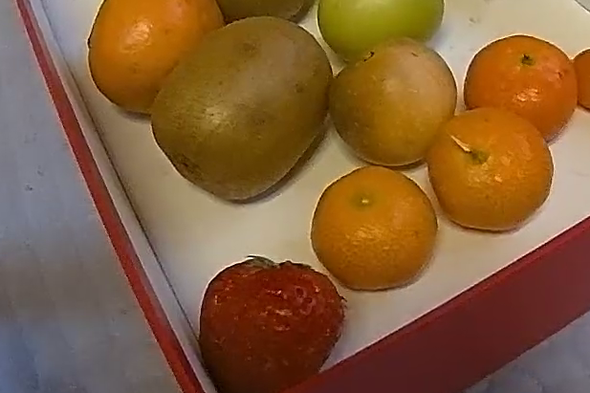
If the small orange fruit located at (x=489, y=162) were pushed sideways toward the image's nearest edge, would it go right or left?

right

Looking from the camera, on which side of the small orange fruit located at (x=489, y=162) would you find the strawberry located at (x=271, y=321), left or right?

left

